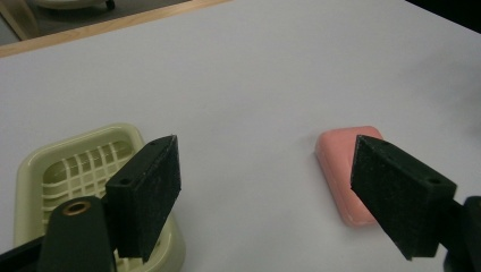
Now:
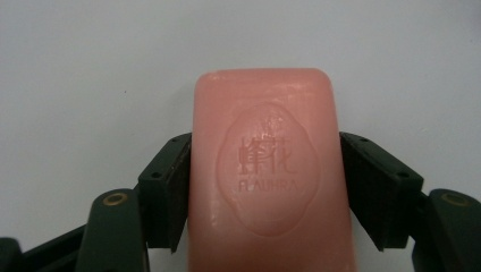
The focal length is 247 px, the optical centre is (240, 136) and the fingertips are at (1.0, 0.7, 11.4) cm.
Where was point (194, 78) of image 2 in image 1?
[316, 133]
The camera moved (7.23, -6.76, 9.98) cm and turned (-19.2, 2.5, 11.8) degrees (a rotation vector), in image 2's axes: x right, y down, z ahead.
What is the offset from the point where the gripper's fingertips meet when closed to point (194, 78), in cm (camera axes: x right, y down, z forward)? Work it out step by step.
In image 1: (316, 133)
Lens distortion: small
Corrected for the turn = (316, 133) rotated by (19.2, -2.5, -11.8) degrees = (298, 32)
Parallax in x = 298 - 194 = 104 px
Pixels from centre = 298 - 240 = 58 px
Depth = (focal length * move right - pixels from centre * move ahead) / parallax = (247 * 7.23 - 58 * 9.98) / 104 = (1785.81 - 578.84) / 104 = 1206.97 / 104 = 11.6 cm
Right of the camera = (x - centre x) * depth / focal length = (194 - 240) * 11.6 / 247 = -2.2 cm
Down from the camera = (y - centre y) * depth / focal length = (78 - 136) * 11.6 / 247 = -2.7 cm
From the fingertips = (right, down, depth) - fingertips = (-2.2, -2.7, 11.6) - (1.0, 0.7, 11.4) = (-3.2, -3.4, 0.2) cm
Is that point where the fingertips would close? no
